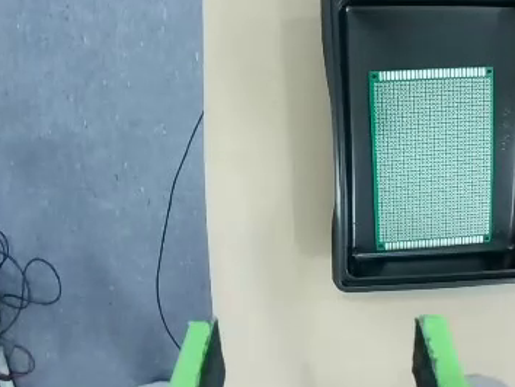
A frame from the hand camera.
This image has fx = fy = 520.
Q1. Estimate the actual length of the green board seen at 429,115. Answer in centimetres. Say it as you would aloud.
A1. Twelve centimetres

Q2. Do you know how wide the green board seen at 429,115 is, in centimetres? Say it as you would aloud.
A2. Eight centimetres

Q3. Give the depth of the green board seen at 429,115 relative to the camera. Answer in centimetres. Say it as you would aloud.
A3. Thirty-two centimetres

